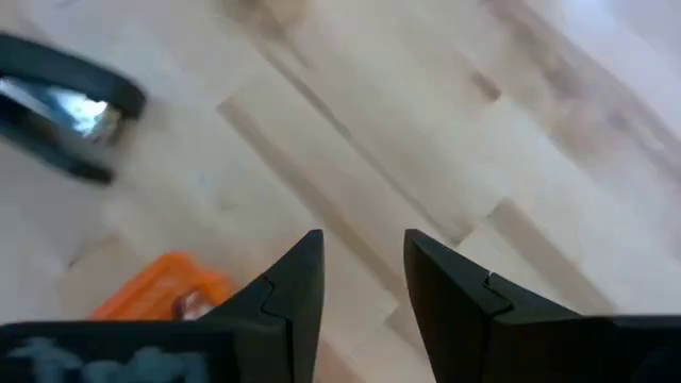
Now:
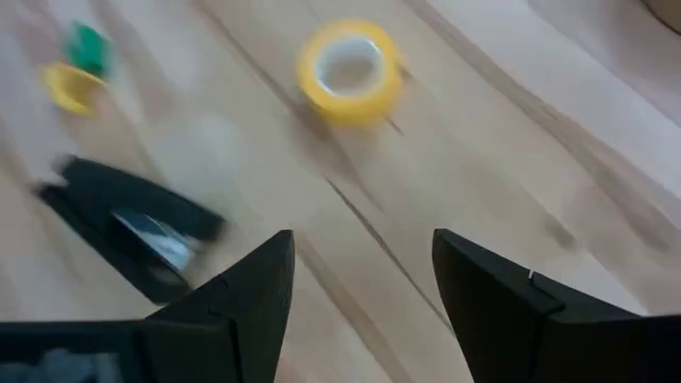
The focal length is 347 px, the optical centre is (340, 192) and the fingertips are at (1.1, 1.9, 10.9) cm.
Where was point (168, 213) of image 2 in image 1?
[71, 76]
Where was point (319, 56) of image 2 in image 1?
out of view
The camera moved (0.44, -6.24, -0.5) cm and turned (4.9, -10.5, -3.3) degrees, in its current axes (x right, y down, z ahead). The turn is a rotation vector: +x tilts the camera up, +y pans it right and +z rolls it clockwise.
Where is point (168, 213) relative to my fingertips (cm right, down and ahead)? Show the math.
In image 1: (71, 76)
Lens distortion: small
Without the rotation = (71, 76) rotated by (-4.9, 10.5, 3.3) degrees = (171, 107)
Disparity in y = 107 − 213 = -106 px
Pixels from centre = 107 − 192 = -85 px
Depth = (focal length × move down − pixels from centre × move ahead) / disparity = (347 × (-6.24) − (-85) × (-0.5)) / (-106) = (-2165.28 − 42.5) / (-106) = -2207.78 / (-106) = 20.8 cm
Right of the camera = (x − centre x) × depth / focal length = (168 − 340) × 20.8 / 347 = -10.3 cm
Down from the camera = (y − centre y) × depth / focal length = (213 − 192) × 20.8 / 347 = 1.3 cm
Offset = (right, down, depth) − fingertips = (-10.3, 1.3, 20.8) − (1.1, 1.9, 10.9) = (-11.4, -0.6, 9.9) cm
Between the fingers? no
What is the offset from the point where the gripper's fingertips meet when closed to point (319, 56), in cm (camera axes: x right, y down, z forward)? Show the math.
In image 1: out of view, so can't triangulate
Depth ≈ 21.7 cm
Right of the camera = (x − centre x) × depth / focal length = (319 − 340) × 21.7 / 347 = -1.3 cm
Down from the camera = (y − centre y) × depth / focal length = (56 − 192) × 21.7 / 347 = -8.5 cm
Offset = (right, down, depth) − fingertips = (-1.3, -8.5, 21.7) − (1.1, 1.9, 10.9) = (-2.4, -10.4, 10.8) cm
Between the fingers? no
